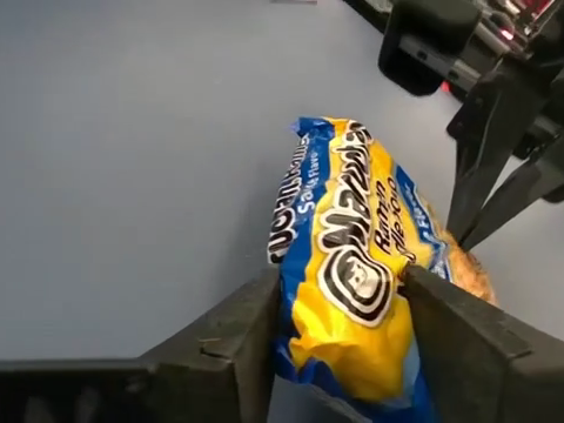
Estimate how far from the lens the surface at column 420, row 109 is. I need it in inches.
I'd say 14in.
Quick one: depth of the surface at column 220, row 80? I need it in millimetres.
It's 208mm away.
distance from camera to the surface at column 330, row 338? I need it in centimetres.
Depth: 8cm.
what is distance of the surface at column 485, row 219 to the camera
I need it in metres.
Depth: 0.16m.
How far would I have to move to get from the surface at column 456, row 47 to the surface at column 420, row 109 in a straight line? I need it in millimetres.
~196mm
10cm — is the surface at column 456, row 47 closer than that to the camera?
no
